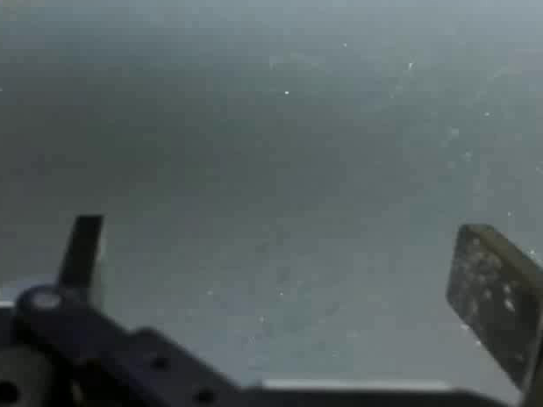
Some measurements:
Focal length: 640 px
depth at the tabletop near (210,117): 52.8cm.
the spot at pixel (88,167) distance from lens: 52.6cm.
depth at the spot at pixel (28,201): 52.8cm.
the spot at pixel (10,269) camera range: 55.0cm.
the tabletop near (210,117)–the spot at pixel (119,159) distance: 8.4cm.
